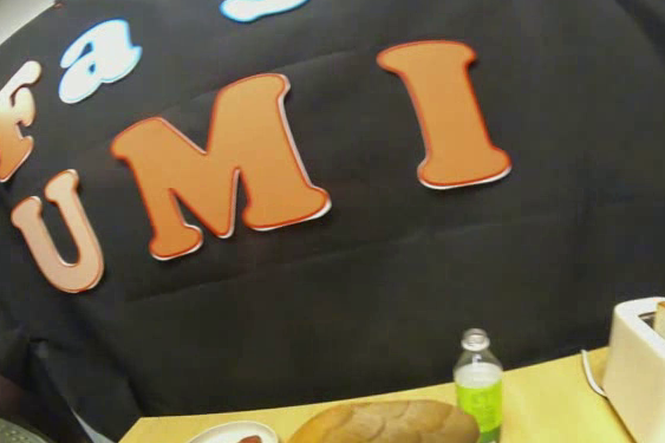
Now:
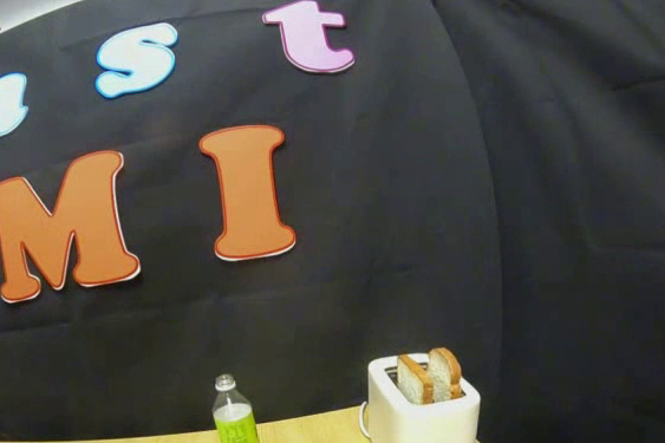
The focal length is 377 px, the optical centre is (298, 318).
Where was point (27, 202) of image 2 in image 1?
[170, 143]
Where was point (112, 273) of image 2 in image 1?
[295, 211]
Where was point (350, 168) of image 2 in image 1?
[548, 86]
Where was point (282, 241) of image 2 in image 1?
[496, 165]
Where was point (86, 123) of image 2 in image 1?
[225, 50]
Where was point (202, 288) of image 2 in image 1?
[404, 224]
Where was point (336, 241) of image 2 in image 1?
[549, 168]
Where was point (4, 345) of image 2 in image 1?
[158, 308]
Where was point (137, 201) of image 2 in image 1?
[314, 127]
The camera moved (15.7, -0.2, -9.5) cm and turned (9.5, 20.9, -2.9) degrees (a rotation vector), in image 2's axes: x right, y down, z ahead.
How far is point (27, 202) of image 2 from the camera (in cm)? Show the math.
In image 1: (170, 143)
Lens distortion: too large to triangulate
Depth: about 62.2 cm
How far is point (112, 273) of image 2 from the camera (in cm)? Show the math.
In image 1: (295, 211)
Lens distortion: too large to triangulate
Depth: about 69.9 cm
